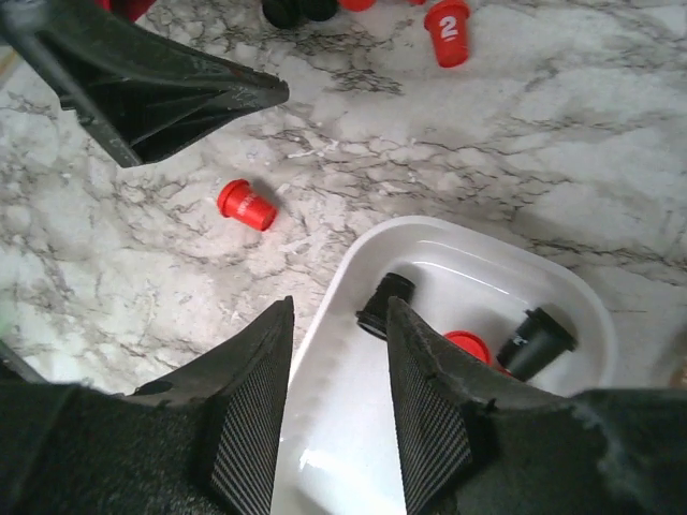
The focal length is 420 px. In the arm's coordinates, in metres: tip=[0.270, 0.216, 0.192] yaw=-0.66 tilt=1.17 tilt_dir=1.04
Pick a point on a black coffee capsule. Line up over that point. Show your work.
Black coffee capsule: pixel (540, 340)
Spot straight below the gripper: (406, 346)
Gap right in the image ≈ 0.086 m
Gap up in the image ≈ -0.002 m
Image right, in the arm's axes = (cos(yaw), sin(yaw)) = (cos(-0.66), sin(-0.66)) = (0.790, -0.613)
Image up, in the arm's axes = (-sin(yaw), cos(yaw)) = (0.613, 0.790)
Move = gap right × image right + gap up × image up = 0.086 × (0.790, -0.613) + (-0.002) × (0.613, 0.790) = (0.067, -0.054) m
Target = tip + move = (0.270, 0.216) + (0.067, -0.054) = (0.337, 0.162) m
Length of the move = √(0.067² + (-0.054)²) = 0.086 m
Already lined up (within 0.02 m)? 0.086 ≥ 0.02, so no
